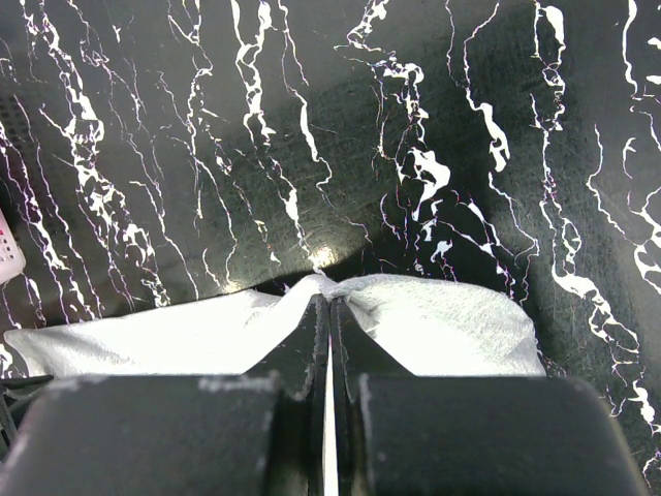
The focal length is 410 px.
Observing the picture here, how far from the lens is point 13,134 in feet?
1.499

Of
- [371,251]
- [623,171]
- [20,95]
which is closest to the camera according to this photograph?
[623,171]

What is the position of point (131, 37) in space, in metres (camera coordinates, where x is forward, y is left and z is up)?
(0.384, 0.195, 0.206)

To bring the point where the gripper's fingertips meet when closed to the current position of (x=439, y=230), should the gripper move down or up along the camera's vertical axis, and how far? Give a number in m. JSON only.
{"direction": "up", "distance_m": 0.037}

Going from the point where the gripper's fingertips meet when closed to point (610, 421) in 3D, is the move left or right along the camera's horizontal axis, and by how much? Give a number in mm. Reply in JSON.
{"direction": "right", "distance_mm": 24}

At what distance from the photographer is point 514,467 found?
0.030m

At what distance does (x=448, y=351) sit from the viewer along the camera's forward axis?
33.4 centimetres

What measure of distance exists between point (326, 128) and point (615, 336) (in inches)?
11.04

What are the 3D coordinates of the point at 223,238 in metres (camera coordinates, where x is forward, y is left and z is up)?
(0.397, 0.109, 0.014)

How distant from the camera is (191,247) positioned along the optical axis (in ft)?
1.348

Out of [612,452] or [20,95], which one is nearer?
[612,452]

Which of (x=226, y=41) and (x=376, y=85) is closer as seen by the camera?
(x=376, y=85)

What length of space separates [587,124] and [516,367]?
0.626 ft

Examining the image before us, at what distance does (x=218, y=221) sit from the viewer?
39.5cm

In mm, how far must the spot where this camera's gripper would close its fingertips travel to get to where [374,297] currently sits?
201

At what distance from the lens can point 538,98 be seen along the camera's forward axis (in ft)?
0.951

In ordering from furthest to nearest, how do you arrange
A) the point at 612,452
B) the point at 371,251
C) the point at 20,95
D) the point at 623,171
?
the point at 20,95 → the point at 371,251 → the point at 623,171 → the point at 612,452

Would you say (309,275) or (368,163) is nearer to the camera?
(368,163)

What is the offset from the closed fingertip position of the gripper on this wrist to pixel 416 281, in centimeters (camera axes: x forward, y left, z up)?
(19.0, -7.1, -0.5)

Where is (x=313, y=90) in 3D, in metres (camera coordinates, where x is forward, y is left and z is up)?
(0.340, 0.018, 0.136)

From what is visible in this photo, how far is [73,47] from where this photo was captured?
0.407m

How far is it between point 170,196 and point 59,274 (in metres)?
0.198

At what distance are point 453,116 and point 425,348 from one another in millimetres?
188

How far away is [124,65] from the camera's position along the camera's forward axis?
0.393 m

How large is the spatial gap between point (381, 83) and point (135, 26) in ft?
0.811

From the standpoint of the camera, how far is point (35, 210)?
47.0cm

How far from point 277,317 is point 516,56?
29.1 centimetres
